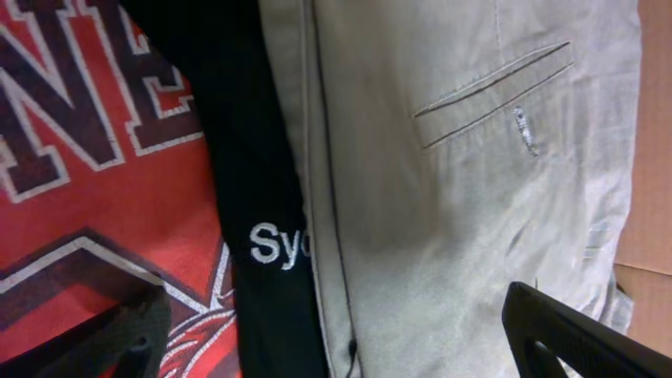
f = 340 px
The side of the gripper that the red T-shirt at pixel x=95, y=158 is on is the left.
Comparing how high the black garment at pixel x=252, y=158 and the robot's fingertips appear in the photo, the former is higher.
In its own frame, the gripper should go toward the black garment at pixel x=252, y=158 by 2 cm to the left and 4 cm up.
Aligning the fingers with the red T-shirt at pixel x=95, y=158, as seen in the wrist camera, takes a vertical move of 4 cm up.
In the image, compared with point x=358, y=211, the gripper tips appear lower.
